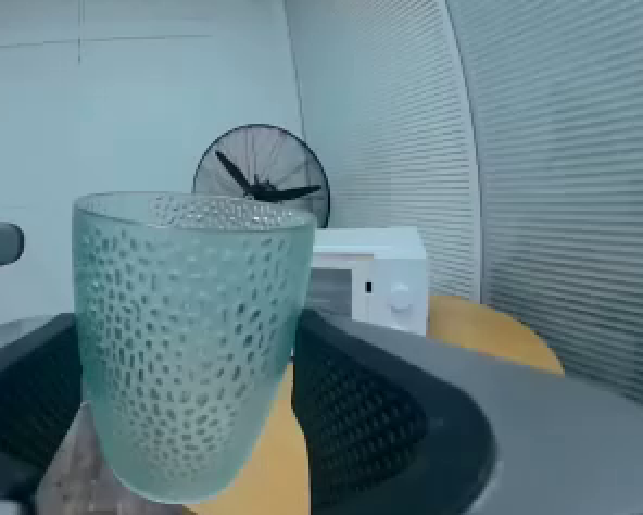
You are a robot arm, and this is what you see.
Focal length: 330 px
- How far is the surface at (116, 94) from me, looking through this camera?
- approx. 1.50 m
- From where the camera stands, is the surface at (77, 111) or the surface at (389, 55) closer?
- the surface at (389, 55)
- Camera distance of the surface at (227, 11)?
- approx. 1.73 m
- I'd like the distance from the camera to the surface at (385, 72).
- approx. 1.25 m
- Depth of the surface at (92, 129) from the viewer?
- approx. 1.48 m
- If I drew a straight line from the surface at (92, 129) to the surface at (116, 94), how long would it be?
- approx. 0.27 m
